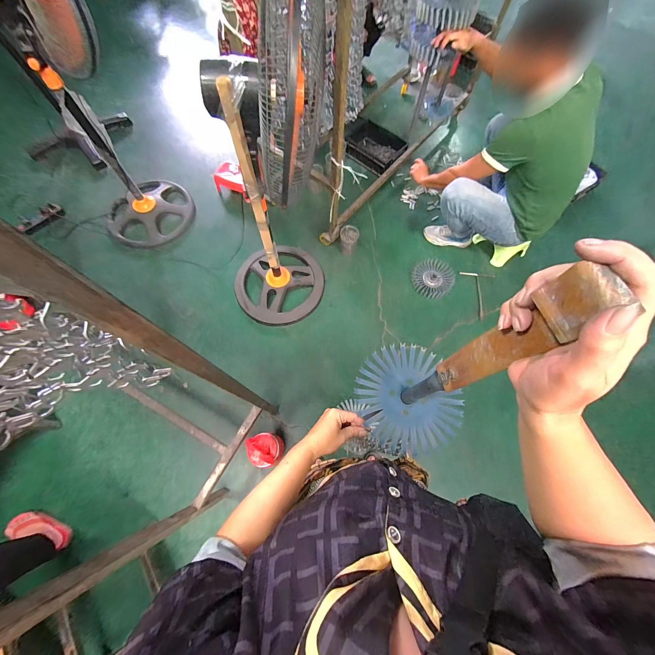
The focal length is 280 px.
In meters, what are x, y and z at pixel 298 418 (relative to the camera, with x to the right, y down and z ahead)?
(-0.135, 0.427, 1.323)

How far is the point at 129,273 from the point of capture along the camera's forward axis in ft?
5.237

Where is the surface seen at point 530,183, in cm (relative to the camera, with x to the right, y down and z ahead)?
(86.6, -61.4, 120.3)

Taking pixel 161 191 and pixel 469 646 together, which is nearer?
pixel 469 646

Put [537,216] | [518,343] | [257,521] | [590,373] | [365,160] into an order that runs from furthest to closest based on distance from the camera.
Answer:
[365,160], [537,216], [257,521], [518,343], [590,373]

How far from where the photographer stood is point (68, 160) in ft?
6.593

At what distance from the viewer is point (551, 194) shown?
1216 millimetres

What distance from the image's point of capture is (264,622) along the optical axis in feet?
0.667

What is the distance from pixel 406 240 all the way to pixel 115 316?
1.650 meters

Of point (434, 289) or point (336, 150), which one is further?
point (434, 289)

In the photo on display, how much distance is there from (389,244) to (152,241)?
144.4cm

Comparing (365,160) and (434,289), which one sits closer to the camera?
(434,289)

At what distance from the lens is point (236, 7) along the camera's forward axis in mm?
965

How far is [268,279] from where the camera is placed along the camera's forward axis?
1.473 meters

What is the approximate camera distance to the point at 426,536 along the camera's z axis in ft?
0.833

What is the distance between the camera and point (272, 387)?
1.383 meters

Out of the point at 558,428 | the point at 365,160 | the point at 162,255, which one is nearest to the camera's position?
the point at 558,428

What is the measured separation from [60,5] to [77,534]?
1.990 metres

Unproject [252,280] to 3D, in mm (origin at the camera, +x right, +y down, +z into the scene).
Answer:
(-420, -264, 1583)

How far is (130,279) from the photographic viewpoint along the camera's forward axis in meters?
1.588

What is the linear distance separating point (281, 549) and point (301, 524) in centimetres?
2.7

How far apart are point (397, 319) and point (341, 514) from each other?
4.220 ft

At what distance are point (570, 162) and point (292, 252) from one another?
4.158 feet
